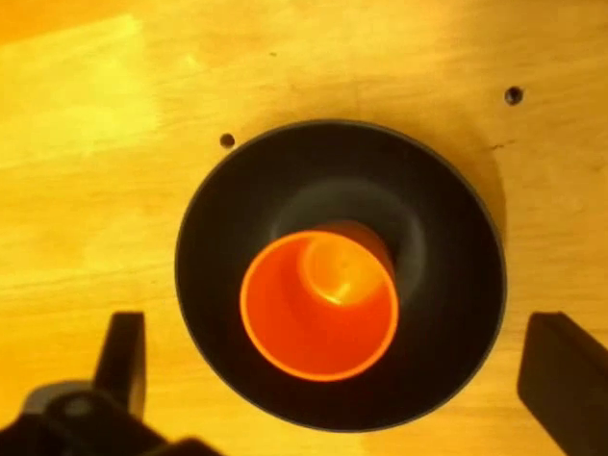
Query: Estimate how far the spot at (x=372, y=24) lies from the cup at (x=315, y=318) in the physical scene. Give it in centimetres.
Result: ~17 centimetres
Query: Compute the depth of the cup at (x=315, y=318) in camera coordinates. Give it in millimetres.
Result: ~398 millimetres
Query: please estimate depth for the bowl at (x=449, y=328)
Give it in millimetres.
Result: ~407 millimetres
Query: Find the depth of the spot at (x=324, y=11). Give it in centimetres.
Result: ~41 centimetres
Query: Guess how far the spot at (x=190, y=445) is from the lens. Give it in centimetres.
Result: ~9 centimetres
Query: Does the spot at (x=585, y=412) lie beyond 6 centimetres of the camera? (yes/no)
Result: yes
